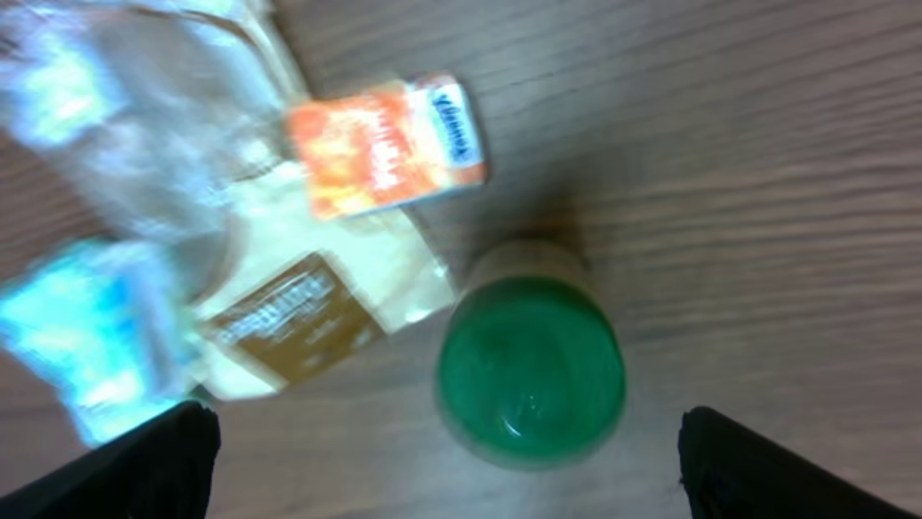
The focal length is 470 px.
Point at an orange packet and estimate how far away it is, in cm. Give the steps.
Pixel: (385, 142)
Opposite edges: (305, 163), (474, 125)
Size in pixels = √((474 − 305)² + (163 − 125)²) = 173 px
Actual size ≈ 7.6 cm
Depth = focal length × actual size / size in pixels = 470 × 7.6 / 173 = 20.6 cm
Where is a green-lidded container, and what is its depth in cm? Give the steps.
Pixel: (529, 387)
Opposite edges: (436, 382), (613, 330)
Size in pixels = √((613 − 436)² + (382 − 330)²) = 184 px
Actual size ≈ 6.5 cm
Depth = focal length × actual size / size in pixels = 470 × 6.5 / 184 = 16.6 cm
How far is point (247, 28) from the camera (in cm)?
21.6
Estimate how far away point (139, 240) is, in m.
0.224
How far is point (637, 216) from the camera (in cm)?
22.8
